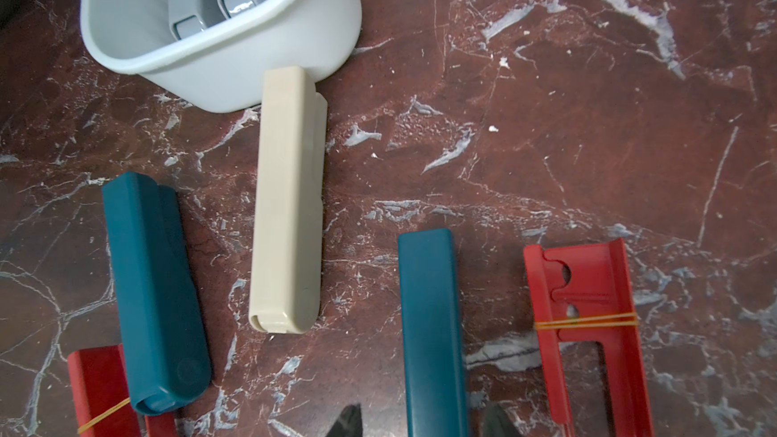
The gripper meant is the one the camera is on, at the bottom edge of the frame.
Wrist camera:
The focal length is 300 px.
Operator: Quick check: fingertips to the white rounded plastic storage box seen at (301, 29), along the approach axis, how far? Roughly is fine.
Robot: roughly 132 millimeters
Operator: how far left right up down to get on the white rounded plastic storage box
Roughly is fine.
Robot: 66 millimeters left / 115 millimeters up
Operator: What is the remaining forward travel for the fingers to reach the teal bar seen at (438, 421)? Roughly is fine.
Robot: roughly 24 millimeters
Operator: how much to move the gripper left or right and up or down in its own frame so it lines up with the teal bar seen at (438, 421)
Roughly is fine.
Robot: 7 millimeters right / 33 millimeters down
